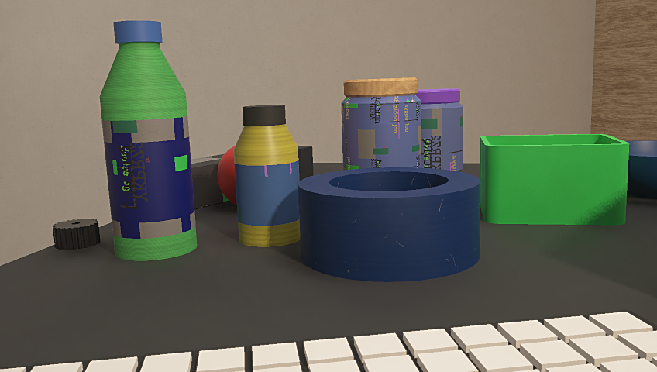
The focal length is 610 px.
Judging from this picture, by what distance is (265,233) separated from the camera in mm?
420

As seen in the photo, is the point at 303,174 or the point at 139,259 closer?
the point at 139,259

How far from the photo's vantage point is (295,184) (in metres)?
0.426

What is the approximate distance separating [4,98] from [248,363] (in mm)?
2785

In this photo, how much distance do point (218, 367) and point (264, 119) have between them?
233mm

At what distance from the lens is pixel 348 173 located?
42.3 centimetres

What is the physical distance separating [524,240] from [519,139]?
5.46 inches

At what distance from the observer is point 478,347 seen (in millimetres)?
219

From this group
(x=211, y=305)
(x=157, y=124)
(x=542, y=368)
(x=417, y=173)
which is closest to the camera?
(x=542, y=368)

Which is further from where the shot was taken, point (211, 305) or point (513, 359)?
point (211, 305)

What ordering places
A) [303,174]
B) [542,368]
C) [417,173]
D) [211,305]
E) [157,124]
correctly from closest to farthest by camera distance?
[542,368] → [211,305] → [157,124] → [417,173] → [303,174]

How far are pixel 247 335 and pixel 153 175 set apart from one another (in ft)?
0.513

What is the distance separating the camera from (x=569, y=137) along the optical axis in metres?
0.517

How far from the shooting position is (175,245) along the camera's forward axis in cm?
40.4

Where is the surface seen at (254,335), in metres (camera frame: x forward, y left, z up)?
(0.274, 0.033, -0.067)

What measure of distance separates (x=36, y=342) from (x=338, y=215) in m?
0.163

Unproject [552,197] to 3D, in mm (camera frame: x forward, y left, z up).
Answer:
(452, -167, -8)

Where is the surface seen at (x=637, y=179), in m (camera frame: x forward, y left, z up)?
(0.516, -0.263, 0.006)

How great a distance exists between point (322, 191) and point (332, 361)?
0.519ft

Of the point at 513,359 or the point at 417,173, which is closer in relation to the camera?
the point at 513,359

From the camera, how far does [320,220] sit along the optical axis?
0.354m

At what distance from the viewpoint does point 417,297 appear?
314 millimetres

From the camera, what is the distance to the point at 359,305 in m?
0.306
